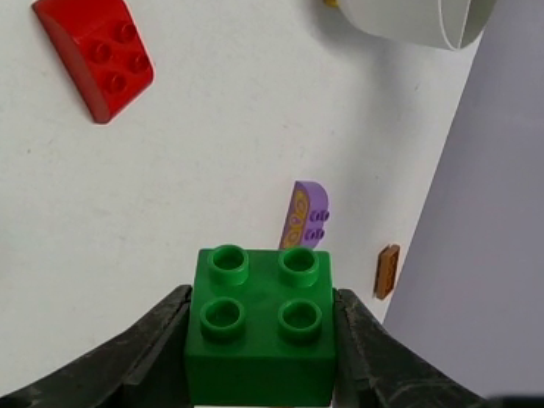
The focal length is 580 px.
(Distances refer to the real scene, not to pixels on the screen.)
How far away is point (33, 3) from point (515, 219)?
0.68 m

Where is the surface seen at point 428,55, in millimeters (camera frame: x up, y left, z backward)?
(160, -169, -626)

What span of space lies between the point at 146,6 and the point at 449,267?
620mm

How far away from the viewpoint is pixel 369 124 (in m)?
0.55

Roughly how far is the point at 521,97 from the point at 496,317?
0.990 ft

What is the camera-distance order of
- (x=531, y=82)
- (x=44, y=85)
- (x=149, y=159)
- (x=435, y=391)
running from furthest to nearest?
1. (x=531, y=82)
2. (x=149, y=159)
3. (x=44, y=85)
4. (x=435, y=391)

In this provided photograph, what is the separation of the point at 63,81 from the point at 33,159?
0.125 ft

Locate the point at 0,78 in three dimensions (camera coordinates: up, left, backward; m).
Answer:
(0.051, 0.111, -0.242)

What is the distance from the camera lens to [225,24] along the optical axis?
0.35 metres

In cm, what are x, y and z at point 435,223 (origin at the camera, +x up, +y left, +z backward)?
(-2.9, -23.3, -81.4)

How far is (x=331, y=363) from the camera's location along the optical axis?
114mm

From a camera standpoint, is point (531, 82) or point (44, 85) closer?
point (44, 85)

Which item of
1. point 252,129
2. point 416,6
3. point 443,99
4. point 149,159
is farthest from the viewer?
point 443,99

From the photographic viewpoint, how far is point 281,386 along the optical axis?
11.8cm

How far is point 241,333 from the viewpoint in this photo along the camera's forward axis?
0.12m

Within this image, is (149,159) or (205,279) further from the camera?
(149,159)

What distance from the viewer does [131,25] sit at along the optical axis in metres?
0.26

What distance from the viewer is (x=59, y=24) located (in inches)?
9.56

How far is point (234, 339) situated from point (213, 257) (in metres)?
0.02

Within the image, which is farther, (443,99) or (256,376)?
(443,99)

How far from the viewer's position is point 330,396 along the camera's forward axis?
0.12 metres

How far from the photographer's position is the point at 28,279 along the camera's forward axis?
28.1 centimetres

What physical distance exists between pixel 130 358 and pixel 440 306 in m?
0.76
